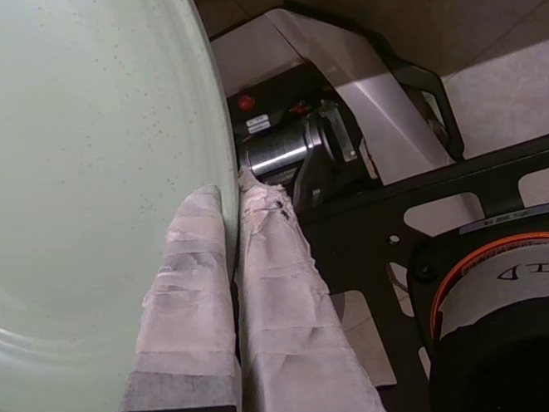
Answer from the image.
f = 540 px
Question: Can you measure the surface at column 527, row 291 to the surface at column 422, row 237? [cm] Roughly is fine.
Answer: ~7 cm

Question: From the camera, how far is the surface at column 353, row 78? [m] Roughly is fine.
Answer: Depth: 0.89 m.

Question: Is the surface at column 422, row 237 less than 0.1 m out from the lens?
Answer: no

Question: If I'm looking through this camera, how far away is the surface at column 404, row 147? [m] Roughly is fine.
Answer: It's 0.91 m away.

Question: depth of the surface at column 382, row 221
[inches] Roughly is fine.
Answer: Roughly 12 in from the viewpoint.

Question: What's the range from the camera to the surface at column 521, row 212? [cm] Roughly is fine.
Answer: 28 cm from the camera.

